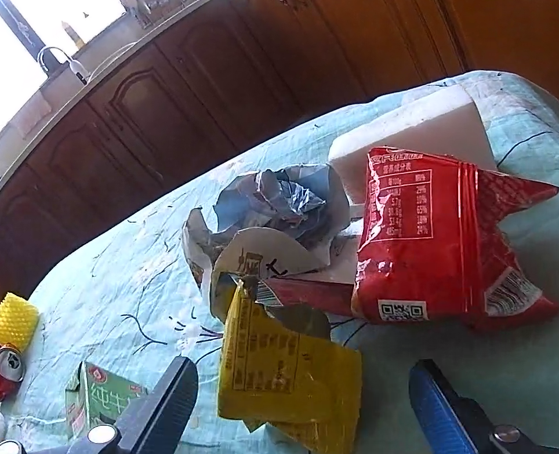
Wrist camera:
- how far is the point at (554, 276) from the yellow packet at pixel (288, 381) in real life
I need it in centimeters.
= 10.6
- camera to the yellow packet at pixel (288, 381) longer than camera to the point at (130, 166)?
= No.
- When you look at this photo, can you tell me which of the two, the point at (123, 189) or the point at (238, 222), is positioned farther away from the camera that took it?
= point at (123, 189)
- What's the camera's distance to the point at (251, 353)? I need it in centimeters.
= 10.6
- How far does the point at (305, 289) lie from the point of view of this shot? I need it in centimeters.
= 14.3
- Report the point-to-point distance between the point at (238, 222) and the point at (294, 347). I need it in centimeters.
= 6.5
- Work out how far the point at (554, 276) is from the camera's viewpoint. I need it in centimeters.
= 10.6
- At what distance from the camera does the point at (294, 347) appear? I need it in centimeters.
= 10.9
